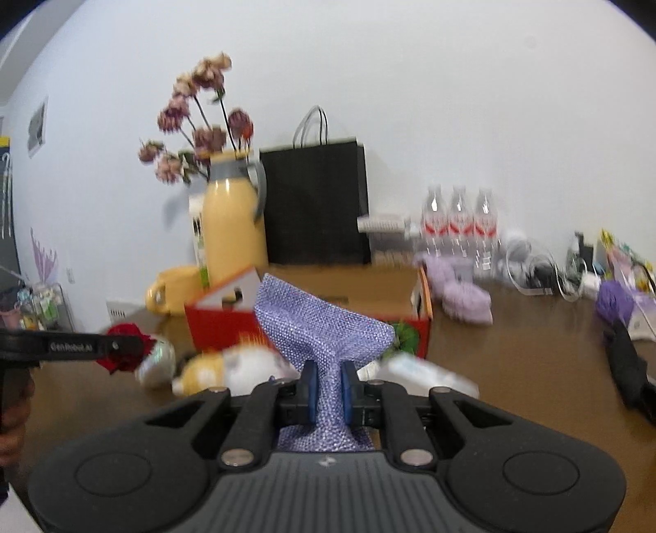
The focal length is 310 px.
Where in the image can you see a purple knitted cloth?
(319,324)

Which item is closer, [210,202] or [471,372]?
[471,372]

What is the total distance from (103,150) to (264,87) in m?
0.82

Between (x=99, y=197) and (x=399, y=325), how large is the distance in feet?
4.47

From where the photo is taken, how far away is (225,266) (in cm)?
60.9

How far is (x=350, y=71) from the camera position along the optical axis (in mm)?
636

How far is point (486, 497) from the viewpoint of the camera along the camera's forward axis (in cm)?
4.0

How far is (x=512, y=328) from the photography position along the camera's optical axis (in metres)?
0.43

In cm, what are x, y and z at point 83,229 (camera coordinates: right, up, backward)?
(-119.5, 32.3, -110.2)

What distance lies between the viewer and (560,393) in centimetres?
26.2

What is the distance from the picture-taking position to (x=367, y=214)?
701 mm

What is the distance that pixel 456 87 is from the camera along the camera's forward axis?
580 mm

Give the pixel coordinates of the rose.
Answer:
[122, 357]

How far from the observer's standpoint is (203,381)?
266 millimetres

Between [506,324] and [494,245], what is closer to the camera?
[506,324]

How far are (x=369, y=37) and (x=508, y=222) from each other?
0.61 m

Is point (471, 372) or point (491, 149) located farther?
point (491, 149)

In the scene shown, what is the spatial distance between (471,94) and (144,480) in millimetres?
853

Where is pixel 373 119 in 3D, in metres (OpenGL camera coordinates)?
(0.112, 0.446, -0.670)
